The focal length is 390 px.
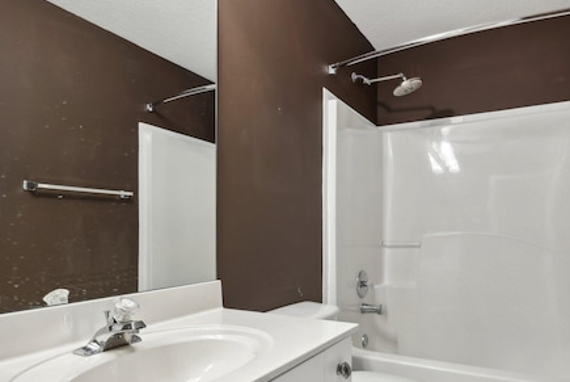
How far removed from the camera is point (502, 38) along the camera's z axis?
7.85ft

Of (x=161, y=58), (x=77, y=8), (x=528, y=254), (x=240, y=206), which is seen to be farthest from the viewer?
(x=528, y=254)

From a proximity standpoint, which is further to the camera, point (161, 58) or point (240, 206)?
point (240, 206)

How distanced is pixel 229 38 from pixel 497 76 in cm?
180

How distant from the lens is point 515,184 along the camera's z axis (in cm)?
218

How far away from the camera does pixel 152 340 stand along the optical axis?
93 cm

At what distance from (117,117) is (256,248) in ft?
2.24

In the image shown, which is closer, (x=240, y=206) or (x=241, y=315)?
(x=241, y=315)

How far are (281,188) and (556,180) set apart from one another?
1610mm

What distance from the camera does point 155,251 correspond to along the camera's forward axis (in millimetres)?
1135

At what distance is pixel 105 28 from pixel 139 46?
10cm

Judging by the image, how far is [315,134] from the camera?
1.92 meters

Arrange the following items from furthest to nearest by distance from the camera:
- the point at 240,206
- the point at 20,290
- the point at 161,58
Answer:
1. the point at 240,206
2. the point at 161,58
3. the point at 20,290

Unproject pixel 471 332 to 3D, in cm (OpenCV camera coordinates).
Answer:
(112, 85, 215)

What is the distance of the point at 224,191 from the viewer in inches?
54.6

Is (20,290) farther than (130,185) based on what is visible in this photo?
No

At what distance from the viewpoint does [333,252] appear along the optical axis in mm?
1918

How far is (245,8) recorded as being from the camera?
157cm

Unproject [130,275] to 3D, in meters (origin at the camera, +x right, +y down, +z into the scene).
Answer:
(-0.41, 0.23, 1.06)

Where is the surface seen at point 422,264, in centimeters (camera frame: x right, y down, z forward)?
(89, 48, 239)

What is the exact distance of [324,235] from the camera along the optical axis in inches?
75.9

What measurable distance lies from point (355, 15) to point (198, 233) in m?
1.73

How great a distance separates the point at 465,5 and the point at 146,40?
184 cm
